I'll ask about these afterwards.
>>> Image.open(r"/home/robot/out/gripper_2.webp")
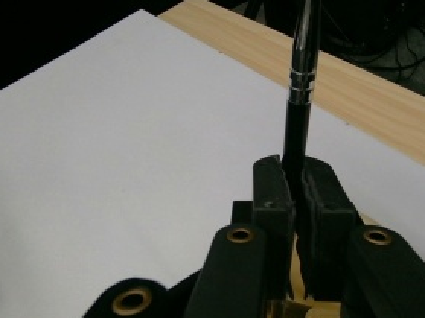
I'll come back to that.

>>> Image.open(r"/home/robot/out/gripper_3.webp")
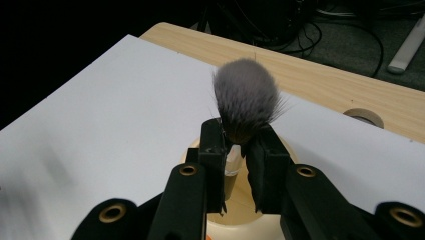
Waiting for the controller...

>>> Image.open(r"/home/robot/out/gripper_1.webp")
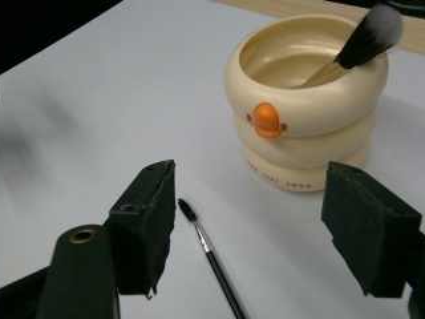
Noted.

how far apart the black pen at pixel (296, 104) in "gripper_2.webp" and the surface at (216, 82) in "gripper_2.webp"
322 millimeters
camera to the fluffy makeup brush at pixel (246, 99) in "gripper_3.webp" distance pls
78 millimeters
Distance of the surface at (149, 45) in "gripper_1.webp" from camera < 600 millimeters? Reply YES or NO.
YES
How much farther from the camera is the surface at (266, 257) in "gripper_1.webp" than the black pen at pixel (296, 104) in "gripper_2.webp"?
118 millimeters
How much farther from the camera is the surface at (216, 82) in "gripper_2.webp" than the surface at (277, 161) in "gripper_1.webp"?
200 millimeters
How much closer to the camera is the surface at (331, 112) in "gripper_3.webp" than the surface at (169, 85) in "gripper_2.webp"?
133 millimeters
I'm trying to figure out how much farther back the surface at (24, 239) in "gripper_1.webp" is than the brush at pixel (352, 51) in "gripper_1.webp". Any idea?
125 millimeters
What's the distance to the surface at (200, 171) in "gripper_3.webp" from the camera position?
69 millimeters
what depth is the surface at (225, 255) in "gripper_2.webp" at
65 millimeters
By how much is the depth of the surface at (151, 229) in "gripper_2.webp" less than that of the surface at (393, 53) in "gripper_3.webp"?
837 millimeters
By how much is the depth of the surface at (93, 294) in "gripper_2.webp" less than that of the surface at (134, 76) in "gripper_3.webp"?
171 millimeters
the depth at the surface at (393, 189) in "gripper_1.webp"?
209 millimeters
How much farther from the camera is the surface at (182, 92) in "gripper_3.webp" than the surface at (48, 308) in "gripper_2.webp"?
97 millimeters
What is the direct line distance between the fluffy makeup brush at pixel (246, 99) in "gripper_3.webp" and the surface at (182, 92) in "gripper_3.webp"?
313 millimeters
